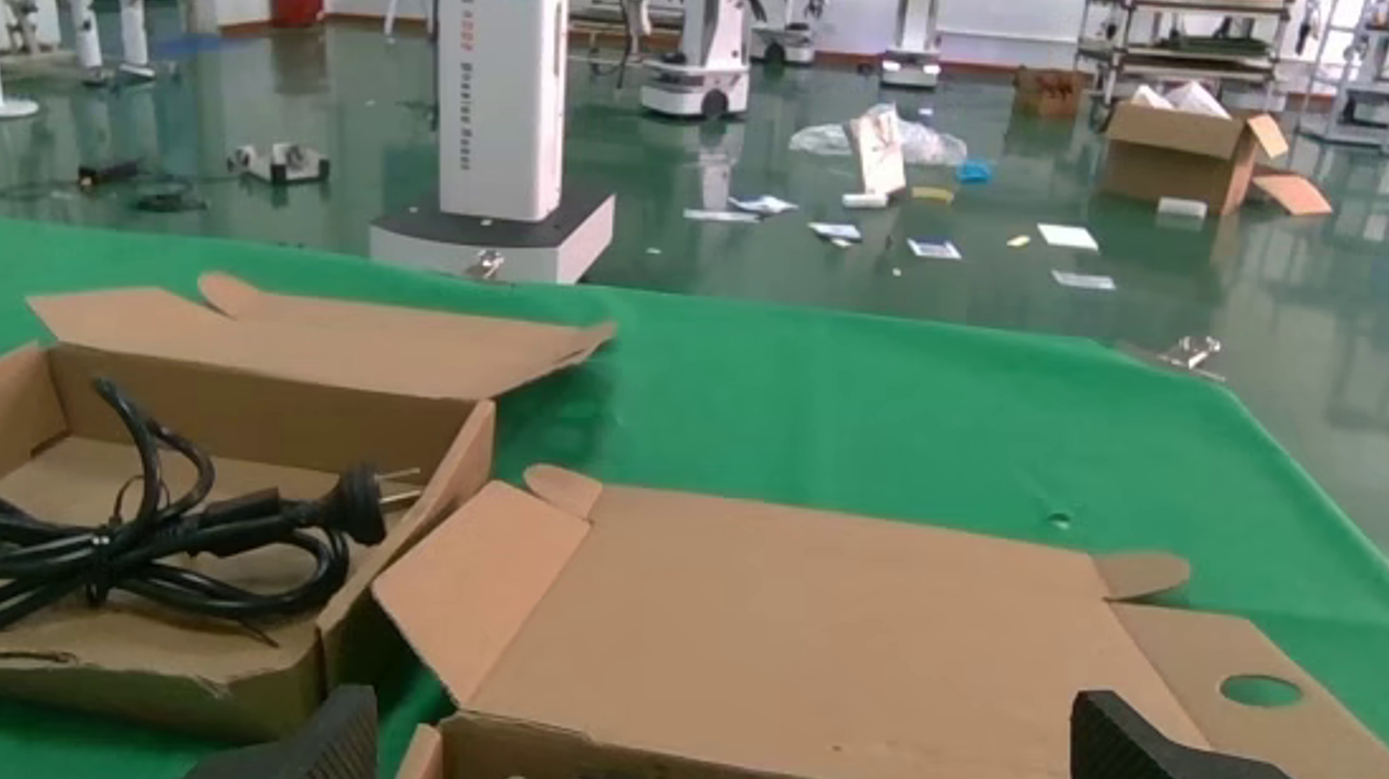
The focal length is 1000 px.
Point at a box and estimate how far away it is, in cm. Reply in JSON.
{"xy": [848, 686], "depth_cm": 33.2}
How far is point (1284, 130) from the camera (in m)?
5.597
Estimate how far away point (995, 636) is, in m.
0.376
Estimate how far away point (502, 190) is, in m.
2.654
